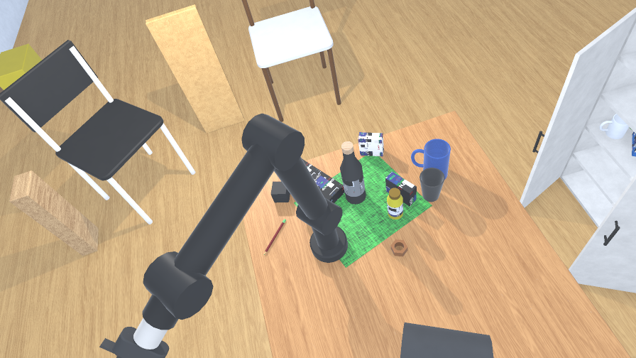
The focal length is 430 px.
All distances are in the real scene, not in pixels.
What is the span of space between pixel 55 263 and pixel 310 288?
6.267 feet

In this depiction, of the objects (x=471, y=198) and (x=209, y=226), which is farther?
(x=471, y=198)

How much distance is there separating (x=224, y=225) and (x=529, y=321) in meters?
0.748

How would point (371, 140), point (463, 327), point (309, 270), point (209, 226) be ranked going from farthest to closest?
point (371, 140)
point (309, 270)
point (463, 327)
point (209, 226)

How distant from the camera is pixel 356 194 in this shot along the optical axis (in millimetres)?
1227

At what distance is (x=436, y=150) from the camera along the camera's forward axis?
4.111 ft

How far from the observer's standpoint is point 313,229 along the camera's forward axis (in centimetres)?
109.2

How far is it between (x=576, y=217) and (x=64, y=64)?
8.427 feet

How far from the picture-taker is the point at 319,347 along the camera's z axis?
1049 millimetres

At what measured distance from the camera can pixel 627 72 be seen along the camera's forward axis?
5.429 ft

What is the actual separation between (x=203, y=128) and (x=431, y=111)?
1448mm

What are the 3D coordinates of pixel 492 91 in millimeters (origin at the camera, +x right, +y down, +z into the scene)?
(1043, -525, 2599)

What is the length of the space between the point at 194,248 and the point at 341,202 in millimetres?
633

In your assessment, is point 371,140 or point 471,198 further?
point 371,140

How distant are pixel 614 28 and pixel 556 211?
0.956 m

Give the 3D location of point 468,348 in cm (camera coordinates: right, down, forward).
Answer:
(18.8, 21.1, 54.1)

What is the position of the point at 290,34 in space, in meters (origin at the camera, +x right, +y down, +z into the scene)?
(-0.157, -0.830, 2.493)

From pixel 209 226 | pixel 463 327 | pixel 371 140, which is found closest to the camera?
pixel 209 226

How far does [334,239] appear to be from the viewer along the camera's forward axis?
3.719 feet

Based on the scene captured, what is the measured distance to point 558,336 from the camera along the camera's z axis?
97.6cm

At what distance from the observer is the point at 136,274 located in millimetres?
2265

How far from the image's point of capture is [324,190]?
1273mm
